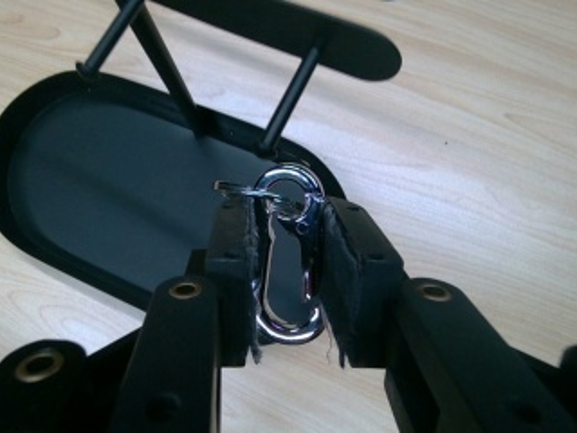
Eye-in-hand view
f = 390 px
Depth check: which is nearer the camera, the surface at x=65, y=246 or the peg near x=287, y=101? The peg near x=287, y=101.
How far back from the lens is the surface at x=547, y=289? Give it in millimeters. 297 millimeters.
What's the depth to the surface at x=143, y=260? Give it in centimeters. 29.9 centimeters.
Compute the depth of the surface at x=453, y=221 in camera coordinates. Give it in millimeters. 306 millimeters.
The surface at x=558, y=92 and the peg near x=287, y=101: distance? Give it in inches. 11.8 inches.
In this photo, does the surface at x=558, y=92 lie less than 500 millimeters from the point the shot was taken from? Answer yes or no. Yes.
